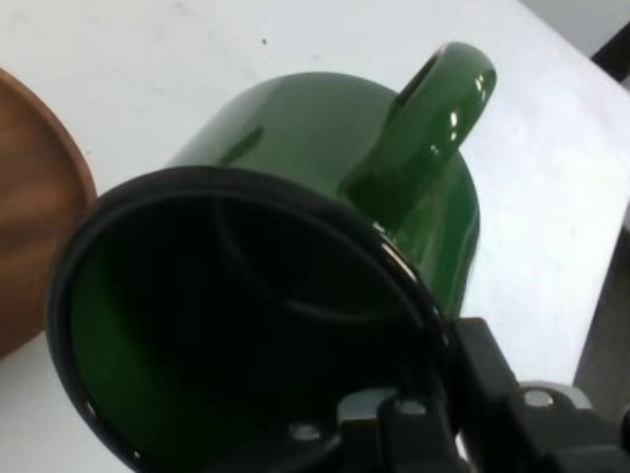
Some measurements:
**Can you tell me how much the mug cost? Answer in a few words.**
No, I can't tell its price.

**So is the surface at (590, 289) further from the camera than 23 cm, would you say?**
Yes

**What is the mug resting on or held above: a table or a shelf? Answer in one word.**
Table

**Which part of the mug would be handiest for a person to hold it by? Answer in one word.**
Handle

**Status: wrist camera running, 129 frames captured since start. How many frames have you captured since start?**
I have captured 129 frames since start.

